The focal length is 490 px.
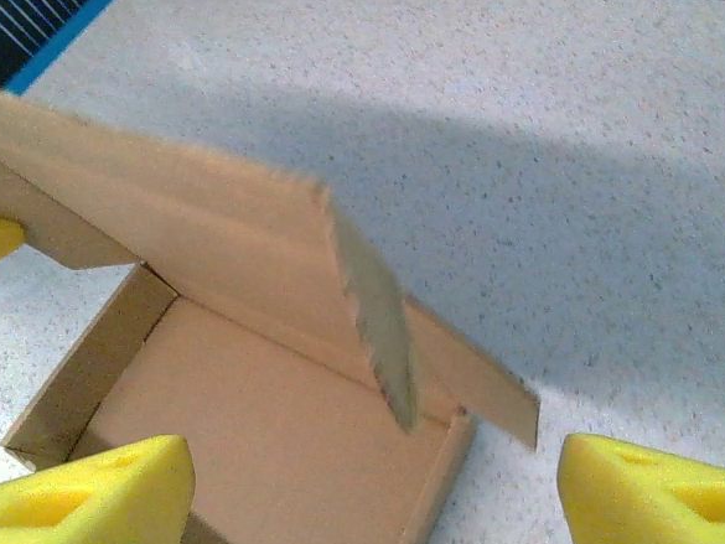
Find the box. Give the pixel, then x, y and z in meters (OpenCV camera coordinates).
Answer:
[254, 461], at (-0.073, 0.129, 0.327)

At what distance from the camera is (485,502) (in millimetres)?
282

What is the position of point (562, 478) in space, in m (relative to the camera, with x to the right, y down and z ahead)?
(0.038, 0.040, 0.091)

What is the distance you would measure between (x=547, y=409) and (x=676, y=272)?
12.6cm

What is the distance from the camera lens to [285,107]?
50.3 cm

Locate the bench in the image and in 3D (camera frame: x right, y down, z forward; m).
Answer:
(564,164), at (0.157, -0.084, 0.375)

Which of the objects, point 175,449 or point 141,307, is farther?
point 141,307

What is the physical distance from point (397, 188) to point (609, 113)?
7.05 inches

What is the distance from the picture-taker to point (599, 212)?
34.8 centimetres

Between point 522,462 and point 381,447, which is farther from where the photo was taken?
point 381,447

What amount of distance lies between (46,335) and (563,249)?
45.6cm

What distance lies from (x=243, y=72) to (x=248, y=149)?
12.4 cm

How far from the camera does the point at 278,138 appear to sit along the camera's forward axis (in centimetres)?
48.4

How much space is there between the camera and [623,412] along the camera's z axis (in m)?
0.283

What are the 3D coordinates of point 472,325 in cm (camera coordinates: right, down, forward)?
(7.6, 3.7, 33.6)

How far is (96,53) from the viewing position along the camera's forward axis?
67.7cm

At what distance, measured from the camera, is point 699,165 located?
34.2 cm

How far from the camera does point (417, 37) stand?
495 millimetres

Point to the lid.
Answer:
(180, 232)

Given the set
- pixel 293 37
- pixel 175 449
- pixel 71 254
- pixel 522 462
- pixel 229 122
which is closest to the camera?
pixel 175 449
